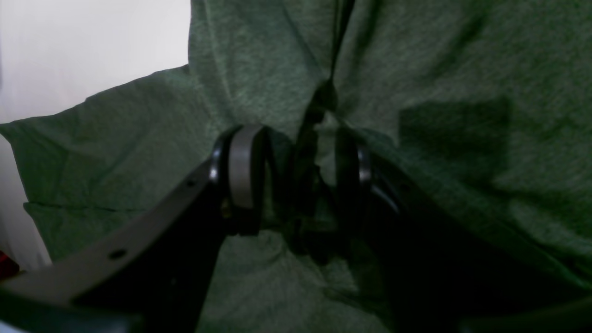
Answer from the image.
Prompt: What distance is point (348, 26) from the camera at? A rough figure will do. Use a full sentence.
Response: Point (348, 26) has a depth from the camera of 10cm.

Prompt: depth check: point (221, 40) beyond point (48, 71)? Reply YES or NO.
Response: NO

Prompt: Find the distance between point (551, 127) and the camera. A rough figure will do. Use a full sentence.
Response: Relative to the camera, point (551, 127) sits at a depth of 9cm.

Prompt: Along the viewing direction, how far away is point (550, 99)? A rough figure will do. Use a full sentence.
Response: The distance from the camera to point (550, 99) is 9cm.

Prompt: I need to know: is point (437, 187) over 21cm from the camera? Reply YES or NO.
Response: NO

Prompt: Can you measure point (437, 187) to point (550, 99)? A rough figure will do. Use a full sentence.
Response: Between point (437, 187) and point (550, 99), the distance is 5cm.

